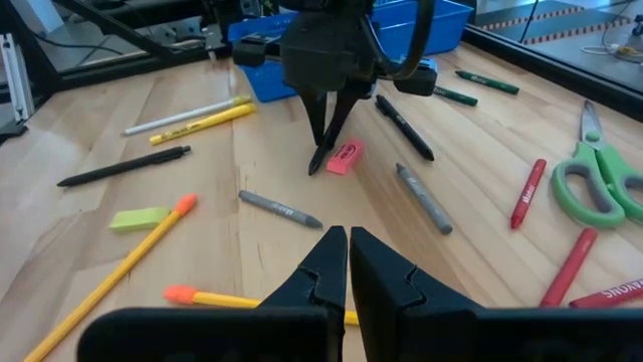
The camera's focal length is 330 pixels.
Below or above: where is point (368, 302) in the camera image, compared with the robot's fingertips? below
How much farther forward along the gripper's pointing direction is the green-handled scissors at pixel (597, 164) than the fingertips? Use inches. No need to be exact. 6 in
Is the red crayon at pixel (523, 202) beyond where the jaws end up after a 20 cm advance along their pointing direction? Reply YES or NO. NO
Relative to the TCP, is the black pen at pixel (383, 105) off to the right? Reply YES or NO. YES
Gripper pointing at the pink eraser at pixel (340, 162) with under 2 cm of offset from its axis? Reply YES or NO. NO
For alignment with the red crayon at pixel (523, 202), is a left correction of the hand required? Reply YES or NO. NO
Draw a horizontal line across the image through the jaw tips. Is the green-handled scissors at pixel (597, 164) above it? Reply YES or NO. YES
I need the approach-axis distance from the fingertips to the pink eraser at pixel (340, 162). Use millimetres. 207 mm
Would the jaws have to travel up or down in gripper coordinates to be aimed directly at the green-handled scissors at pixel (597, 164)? down
